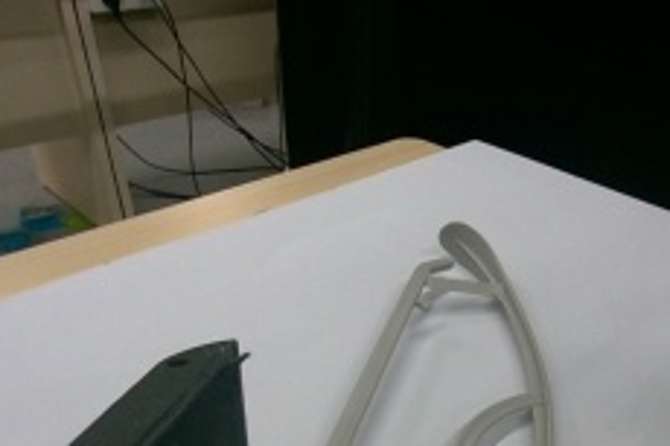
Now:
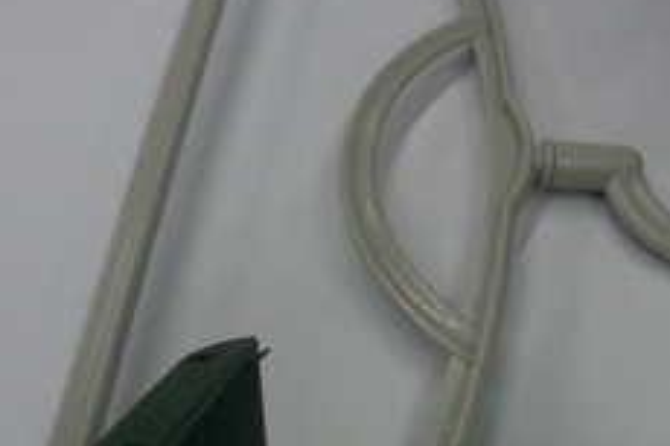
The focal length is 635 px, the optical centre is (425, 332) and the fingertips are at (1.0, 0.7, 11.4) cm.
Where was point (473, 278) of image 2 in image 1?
out of view
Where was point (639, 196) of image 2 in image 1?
out of view
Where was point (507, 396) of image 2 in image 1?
out of view
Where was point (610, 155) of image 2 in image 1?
out of view
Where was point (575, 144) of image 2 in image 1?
out of view
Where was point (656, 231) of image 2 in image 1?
out of view
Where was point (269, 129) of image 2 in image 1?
[402, 433]
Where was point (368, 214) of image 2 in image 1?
out of view
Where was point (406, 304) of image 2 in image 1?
out of view
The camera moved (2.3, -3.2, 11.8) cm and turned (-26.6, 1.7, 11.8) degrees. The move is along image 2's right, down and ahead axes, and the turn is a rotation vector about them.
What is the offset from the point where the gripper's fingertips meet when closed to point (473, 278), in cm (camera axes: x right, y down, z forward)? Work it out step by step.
Match in image 1: out of view, so can't triangulate
Depth ≈ 16.6 cm
Right of the camera = (x - centre x) * depth / focal length = (473 - 425) * 16.6 / 635 = 1.3 cm
Down from the camera = (y - centre y) * depth / focal length = (278 - 332) * 16.6 / 635 = -1.4 cm
Offset = (right, down, depth) - fingertips = (1.3, -1.4, 16.6) - (1.0, 0.7, 11.4) = (0.3, -2.1, 5.2) cm
Between the fingers? no
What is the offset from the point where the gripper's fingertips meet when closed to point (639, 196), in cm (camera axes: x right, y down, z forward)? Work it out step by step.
Match in image 1: out of view, so can't triangulate
Depth ≈ 17.4 cm
Right of the camera = (x - centre x) * depth / focal length = (639 - 425) * 17.4 / 635 = 5.9 cm
Down from the camera = (y - centre y) * depth / focal length = (196 - 332) * 17.4 / 635 = -3.7 cm
Offset = (right, down, depth) - fingertips = (5.9, -3.7, 17.4) - (1.0, 0.7, 11.4) = (4.9, -4.4, 6.0) cm
Between the fingers? no
